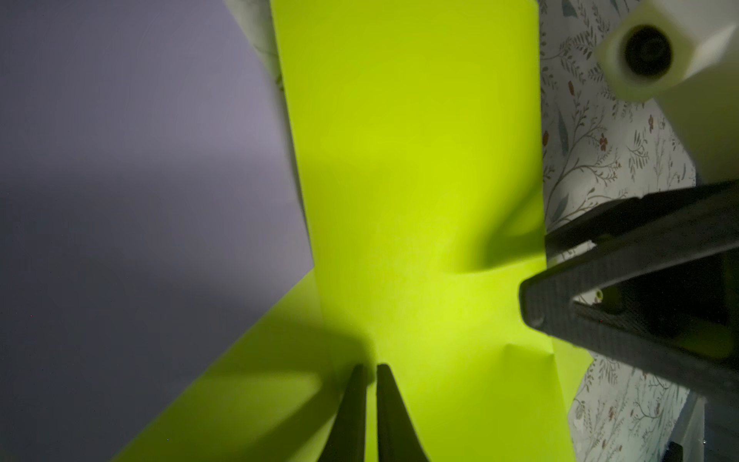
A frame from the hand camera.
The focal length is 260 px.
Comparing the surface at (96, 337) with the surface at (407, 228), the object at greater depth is the surface at (407, 228).
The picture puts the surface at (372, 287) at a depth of 9.2 centimetres.
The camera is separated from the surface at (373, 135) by 8.2 centimetres.
